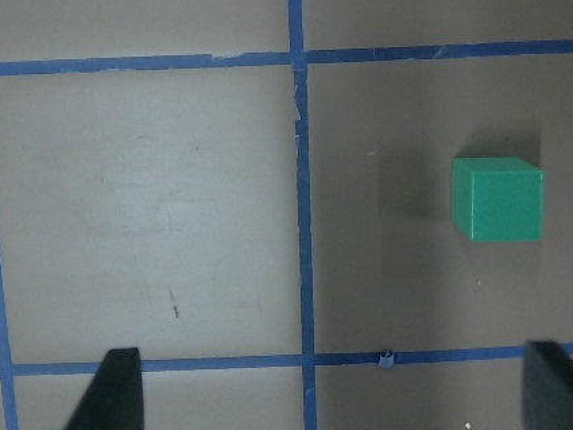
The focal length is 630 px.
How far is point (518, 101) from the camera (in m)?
0.46
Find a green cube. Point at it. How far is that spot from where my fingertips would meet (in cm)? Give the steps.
Where the fingertips would meet: pixel (327, 358), depth ≈ 16.0 cm
Green cube: pixel (498, 192), depth ≈ 42.3 cm
Forward = object depth - fingertip depth = 42.3 - 16.0 = 26.3 cm
Right of the fingertips ≈ 13.6 cm
Down from the fingertips ≈ -1.9 cm
Distance = √(forward² + right² + down²) = √(26.3² + 13.6² + (-1.9)²) = 29.7 cm
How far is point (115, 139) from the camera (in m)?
0.47
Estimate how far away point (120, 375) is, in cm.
13.1
